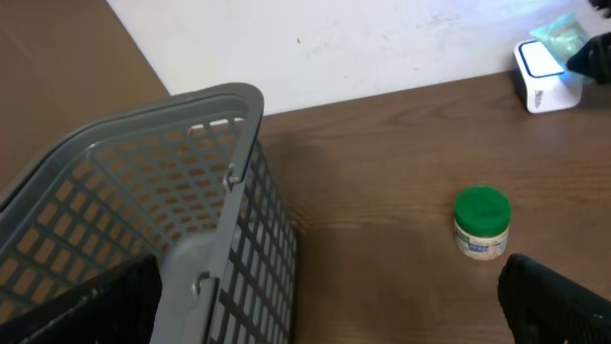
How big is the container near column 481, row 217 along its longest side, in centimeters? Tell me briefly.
Taking its longest dimension, the container near column 481, row 217 measures about 9.9 centimeters.
